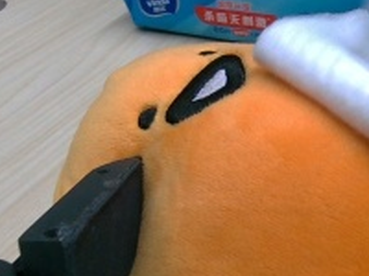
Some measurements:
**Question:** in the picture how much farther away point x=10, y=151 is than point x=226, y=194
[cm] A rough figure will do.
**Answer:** About 18 centimeters further away.

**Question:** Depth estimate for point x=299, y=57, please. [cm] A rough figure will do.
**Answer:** The depth is 8 centimeters.

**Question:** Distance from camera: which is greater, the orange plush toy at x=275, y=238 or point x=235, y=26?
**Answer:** Point x=235, y=26 is further.

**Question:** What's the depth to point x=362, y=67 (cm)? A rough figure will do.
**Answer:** The camera is 8 centimeters from point x=362, y=67.

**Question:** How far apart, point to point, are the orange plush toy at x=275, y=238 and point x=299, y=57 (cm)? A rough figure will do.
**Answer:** I'd say 4 centimeters.

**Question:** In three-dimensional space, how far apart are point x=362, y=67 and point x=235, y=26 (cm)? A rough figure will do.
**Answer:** Just about 23 centimeters.

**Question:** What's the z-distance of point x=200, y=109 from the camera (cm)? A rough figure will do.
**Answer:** Close to 9 centimeters.

